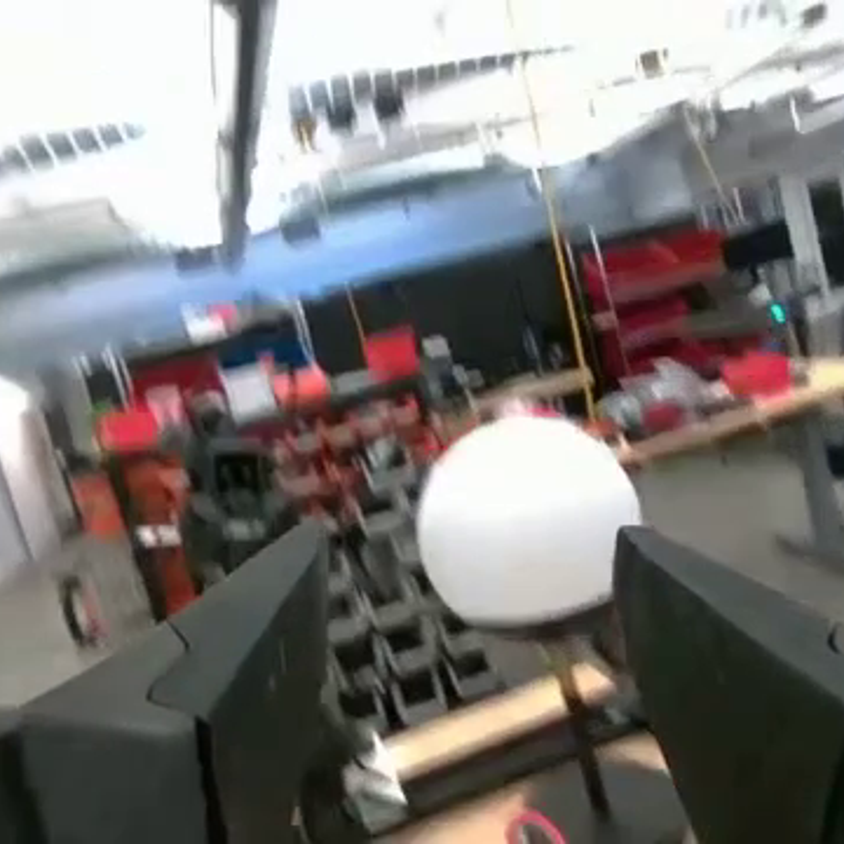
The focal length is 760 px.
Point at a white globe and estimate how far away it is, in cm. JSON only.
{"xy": [528, 502], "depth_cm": 61.1}
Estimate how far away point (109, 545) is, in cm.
276.8
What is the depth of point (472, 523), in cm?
62.1
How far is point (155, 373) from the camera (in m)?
4.057
